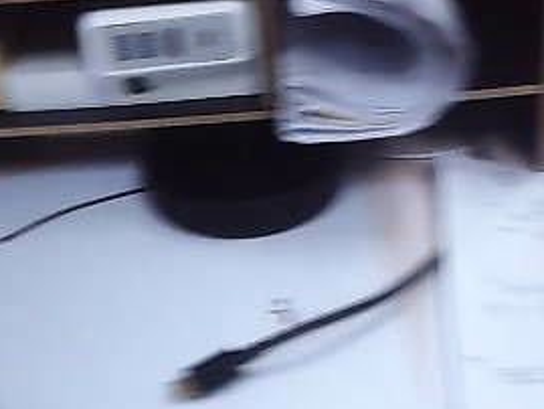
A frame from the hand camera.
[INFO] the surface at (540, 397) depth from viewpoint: 12 in
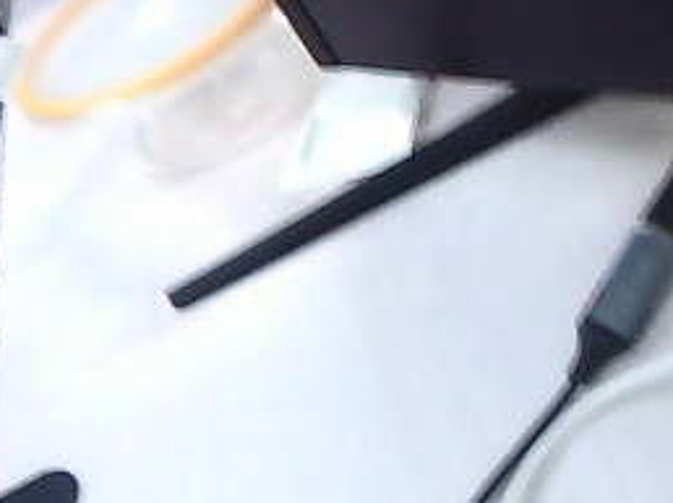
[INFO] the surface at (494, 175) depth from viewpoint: 19 in
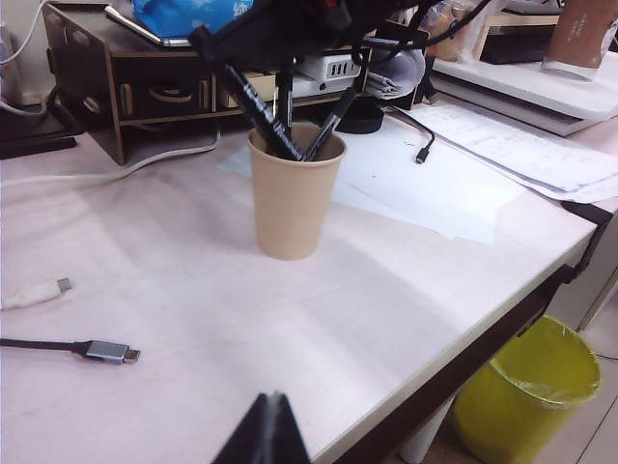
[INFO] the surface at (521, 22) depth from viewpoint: 37 in
